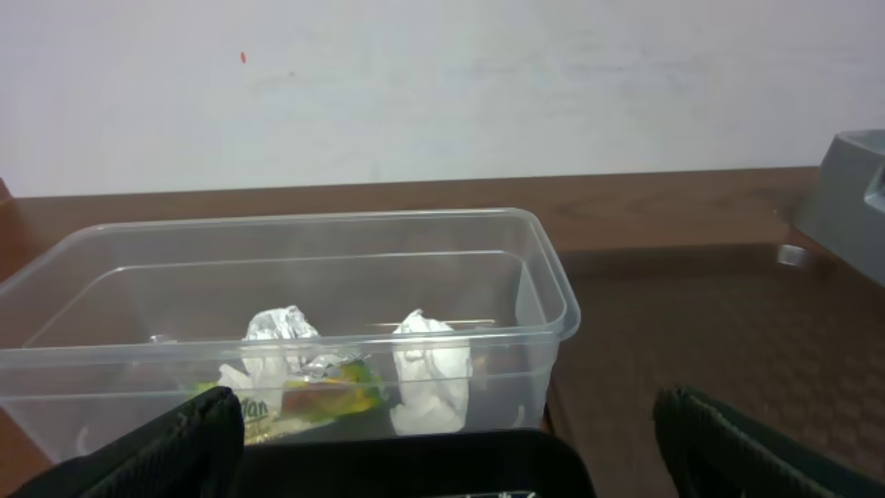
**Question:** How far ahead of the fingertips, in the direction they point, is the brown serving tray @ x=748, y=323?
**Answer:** 224mm.

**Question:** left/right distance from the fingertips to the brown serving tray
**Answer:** Right 242mm.

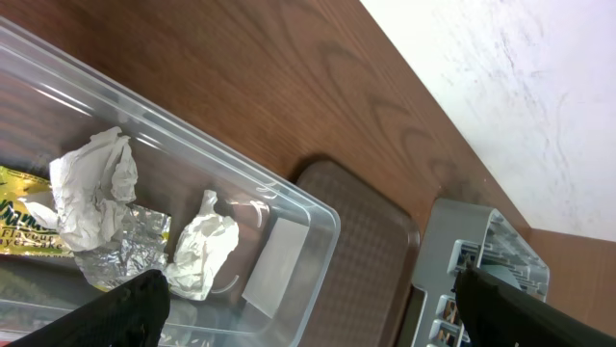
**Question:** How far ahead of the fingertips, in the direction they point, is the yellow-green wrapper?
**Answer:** 102mm.

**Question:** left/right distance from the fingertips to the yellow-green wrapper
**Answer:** Left 197mm.

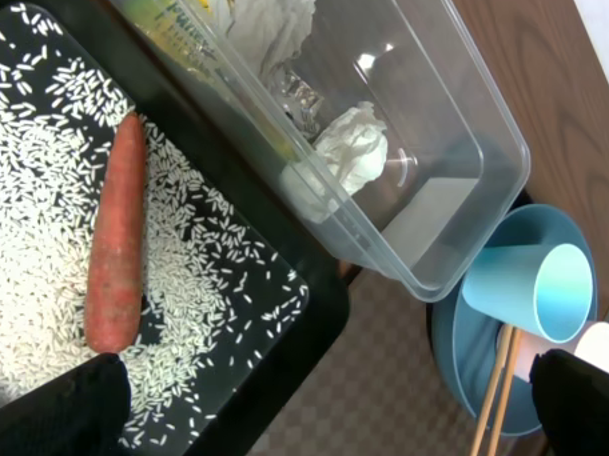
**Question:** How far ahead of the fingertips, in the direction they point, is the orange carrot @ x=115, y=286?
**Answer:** 117mm.

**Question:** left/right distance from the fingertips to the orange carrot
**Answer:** Left 110mm.

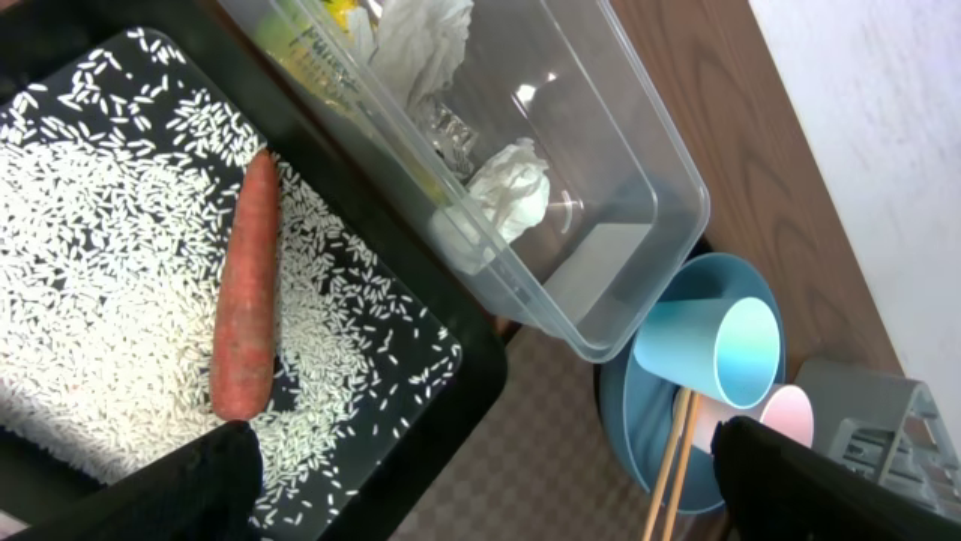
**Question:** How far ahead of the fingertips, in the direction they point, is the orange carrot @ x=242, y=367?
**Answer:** 112mm.

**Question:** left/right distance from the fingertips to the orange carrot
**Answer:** Left 112mm.

